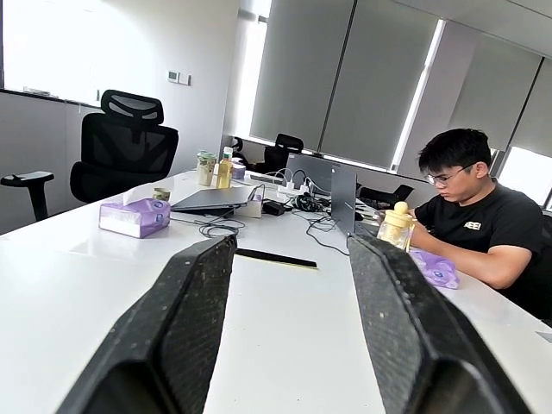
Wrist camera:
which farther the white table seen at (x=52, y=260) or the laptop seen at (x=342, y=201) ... the laptop
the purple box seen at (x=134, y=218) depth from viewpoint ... 55.4 cm
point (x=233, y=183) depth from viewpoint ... 136.6 cm
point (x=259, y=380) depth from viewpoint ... 30.3 cm
